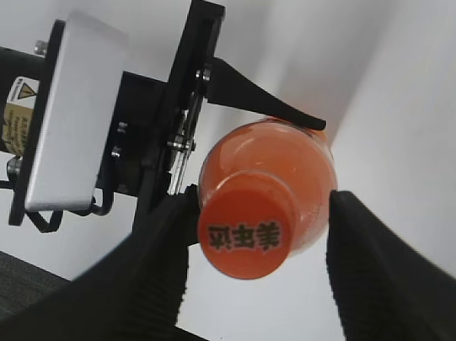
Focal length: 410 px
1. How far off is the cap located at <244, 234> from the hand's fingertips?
The cap located at <244, 234> is located 0.006 m from the end effector's fingertips.
